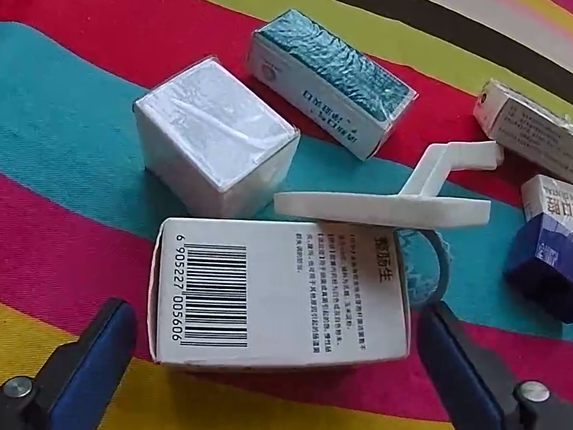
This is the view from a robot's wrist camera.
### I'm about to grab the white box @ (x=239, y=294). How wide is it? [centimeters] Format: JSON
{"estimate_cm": 4}

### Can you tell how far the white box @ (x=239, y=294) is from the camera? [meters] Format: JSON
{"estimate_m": 0.10}

